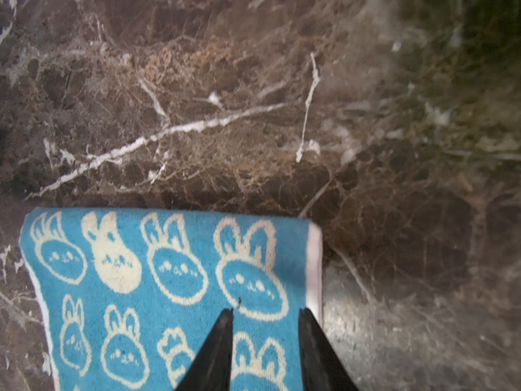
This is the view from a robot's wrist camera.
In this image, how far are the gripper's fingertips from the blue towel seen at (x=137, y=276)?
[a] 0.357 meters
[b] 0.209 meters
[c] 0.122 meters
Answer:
[c]
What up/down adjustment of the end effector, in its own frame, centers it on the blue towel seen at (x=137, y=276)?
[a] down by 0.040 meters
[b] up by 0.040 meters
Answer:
[a]
